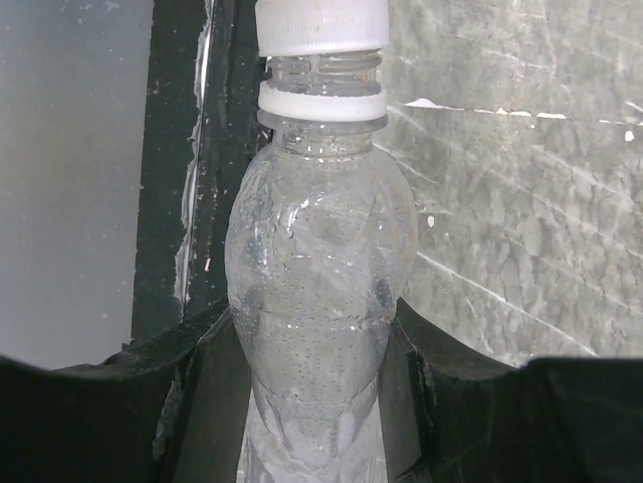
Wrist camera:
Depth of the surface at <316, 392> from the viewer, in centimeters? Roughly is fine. around 10 cm
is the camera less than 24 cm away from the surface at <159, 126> no
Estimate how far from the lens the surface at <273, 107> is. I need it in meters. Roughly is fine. around 0.09 m
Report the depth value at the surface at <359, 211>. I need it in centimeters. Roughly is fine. around 9 cm
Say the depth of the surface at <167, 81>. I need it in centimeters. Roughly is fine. around 33 cm
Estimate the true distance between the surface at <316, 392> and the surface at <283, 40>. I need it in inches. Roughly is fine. around 3 in
